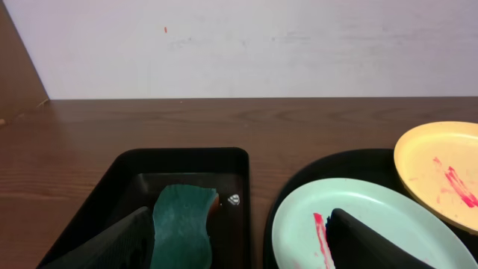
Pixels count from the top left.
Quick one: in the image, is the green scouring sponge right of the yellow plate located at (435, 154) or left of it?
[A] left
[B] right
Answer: [A]
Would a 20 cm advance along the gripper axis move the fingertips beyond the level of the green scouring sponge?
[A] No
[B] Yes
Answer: [B]
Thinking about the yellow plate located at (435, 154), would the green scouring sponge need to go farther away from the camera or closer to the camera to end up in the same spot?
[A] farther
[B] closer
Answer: [A]
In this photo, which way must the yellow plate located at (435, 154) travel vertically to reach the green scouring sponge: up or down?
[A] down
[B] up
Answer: [A]
